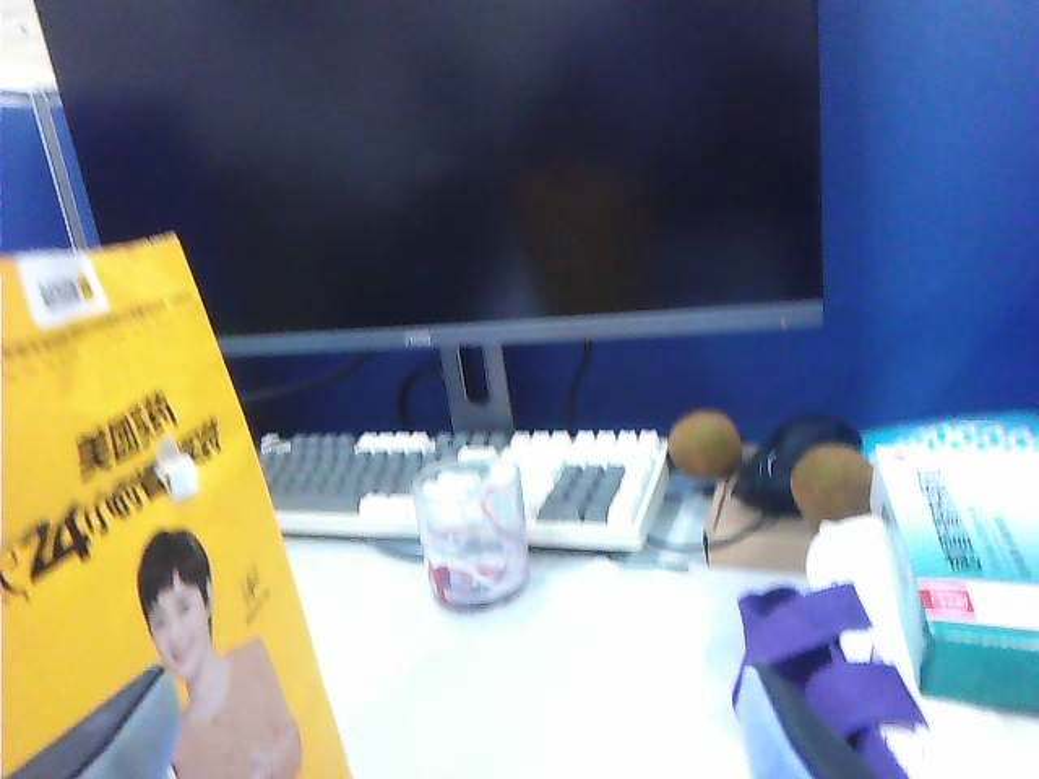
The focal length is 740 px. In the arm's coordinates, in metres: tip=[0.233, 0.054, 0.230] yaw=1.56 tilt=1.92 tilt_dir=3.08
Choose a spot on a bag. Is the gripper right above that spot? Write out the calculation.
Bag: pixel (140, 521)
Spot straight below the gripper: below the image
Offset right in the image ≈ -0.112 m
Offset up in the image ≈ 0.121 m
Image right, in the arm's axes = (cos(yaw), sin(yaw)) = (cos(1.56), sin(1.56)) = (0.011, 1.000)
Image up, in the arm's axes = (-sin(yaw), cos(yaw)) = (-1.000, 0.011)
Move = offset right × image right + offset up × image up = -0.112 × (0.011, 1.000) + 0.121 × (-1.000, 0.011) = (-0.122, -0.111) m
Goal = tip + move = (0.233, 0.054) + (-0.122, -0.111) = (0.111, -0.057) m
Length of the move = √((-0.122)² + (-0.111)²) = 0.165 m
Lined up (within 0.02 m)? 0.165 ≥ 0.02, so no
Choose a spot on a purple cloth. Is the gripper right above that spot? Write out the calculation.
Purple cloth: pixel (819, 659)
Spot straight below the gripper: below the image
Offset right in the image ≈ 0.125 m
Offset up in the image ≈ 0.242 m
Image right, in the arm's axes = (cos(yaw), sin(yaw)) = (cos(1.56), sin(1.56)) = (0.011, 1.000)
Image up, in the arm's axes = (-sin(yaw), cos(yaw)) = (-1.000, 0.011)
Move = offset right × image right + offset up × image up = 0.125 × (0.011, 1.000) + 0.242 × (-1.000, 0.011) = (-0.241, 0.128) m
Goal = tip + move = (0.233, 0.054) + (-0.241, 0.128) = (-0.008, 0.182) m
Length of the move = √((-0.241)² + 0.128²) = 0.273 m
Lined up (within 0.02 m)? 0.273 ≥ 0.02, so no
